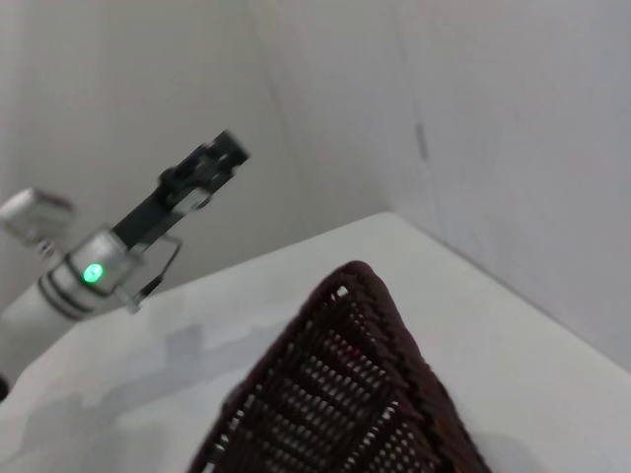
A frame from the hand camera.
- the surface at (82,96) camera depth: 109 cm.
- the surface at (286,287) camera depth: 83 cm.
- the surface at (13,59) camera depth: 103 cm.
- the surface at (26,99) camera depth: 106 cm.
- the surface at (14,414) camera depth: 73 cm.
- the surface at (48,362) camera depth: 83 cm.
